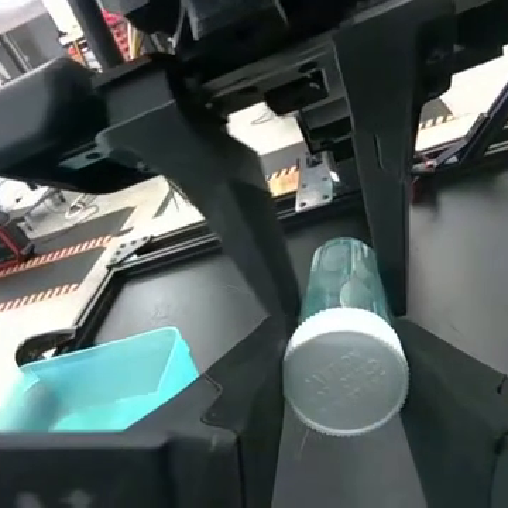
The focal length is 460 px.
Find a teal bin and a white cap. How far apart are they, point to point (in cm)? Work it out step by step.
Teal bin: pixel (89, 390), depth ≈ 43.3 cm
White cap: pixel (343, 361), depth ≈ 9.0 cm
Difference across the image ≈ 23.4 cm
Depth difference = 43.3 - 9.0 = 34.3 cm
Total distance = √(difference across the image² + depth difference²) = √(23.4² + 34.3²) = 41.5 cm
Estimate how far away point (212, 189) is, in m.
0.132
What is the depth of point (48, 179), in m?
0.156
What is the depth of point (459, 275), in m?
0.413
